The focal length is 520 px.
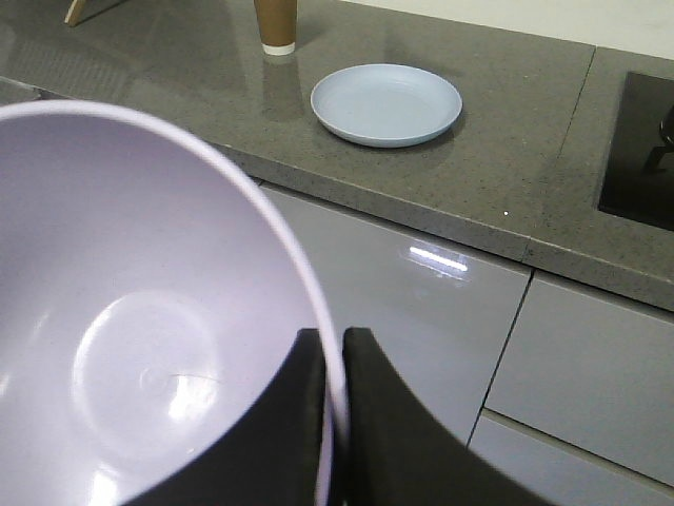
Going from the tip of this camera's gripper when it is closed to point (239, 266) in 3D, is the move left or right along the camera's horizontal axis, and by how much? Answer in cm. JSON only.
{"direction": "left", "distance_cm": 2.8}

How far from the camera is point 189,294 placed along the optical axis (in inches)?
6.33

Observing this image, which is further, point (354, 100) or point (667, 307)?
point (354, 100)

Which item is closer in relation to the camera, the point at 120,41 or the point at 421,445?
the point at 421,445

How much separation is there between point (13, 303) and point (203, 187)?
7.1 cm

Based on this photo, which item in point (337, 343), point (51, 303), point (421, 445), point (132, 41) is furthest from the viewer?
point (132, 41)

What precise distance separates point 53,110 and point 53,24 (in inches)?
44.71

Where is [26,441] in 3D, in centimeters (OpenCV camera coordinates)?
(-8.9, 5.9, 15.0)

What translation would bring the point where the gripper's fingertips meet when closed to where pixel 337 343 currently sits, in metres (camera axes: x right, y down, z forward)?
(0.000, -0.009, -0.016)

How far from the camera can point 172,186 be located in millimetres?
135

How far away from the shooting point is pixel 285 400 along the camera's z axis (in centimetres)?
8.4

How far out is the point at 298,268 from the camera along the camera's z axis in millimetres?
113

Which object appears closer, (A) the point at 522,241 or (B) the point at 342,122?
(A) the point at 522,241

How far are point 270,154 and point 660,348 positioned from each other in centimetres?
54.3

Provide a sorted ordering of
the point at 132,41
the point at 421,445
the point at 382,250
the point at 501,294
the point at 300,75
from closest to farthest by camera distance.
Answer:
the point at 421,445
the point at 501,294
the point at 382,250
the point at 300,75
the point at 132,41

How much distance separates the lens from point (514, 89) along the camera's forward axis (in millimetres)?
856

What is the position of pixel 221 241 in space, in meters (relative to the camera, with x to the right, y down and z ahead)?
(-0.032, 0.002, 0.146)

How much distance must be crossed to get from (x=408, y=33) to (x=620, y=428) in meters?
0.772

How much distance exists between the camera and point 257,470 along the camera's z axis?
0.064 m

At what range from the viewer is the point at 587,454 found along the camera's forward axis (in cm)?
80.5

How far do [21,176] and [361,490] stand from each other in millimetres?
110

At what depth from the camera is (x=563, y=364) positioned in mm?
705

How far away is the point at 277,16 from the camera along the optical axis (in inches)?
35.24

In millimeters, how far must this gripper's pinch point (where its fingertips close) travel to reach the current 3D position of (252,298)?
40

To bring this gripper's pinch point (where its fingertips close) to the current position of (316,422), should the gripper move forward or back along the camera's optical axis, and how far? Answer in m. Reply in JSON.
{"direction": "back", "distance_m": 0.041}

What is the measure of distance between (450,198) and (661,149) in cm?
32.5

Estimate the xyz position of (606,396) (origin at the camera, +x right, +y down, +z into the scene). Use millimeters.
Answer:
(365, 218, 709)
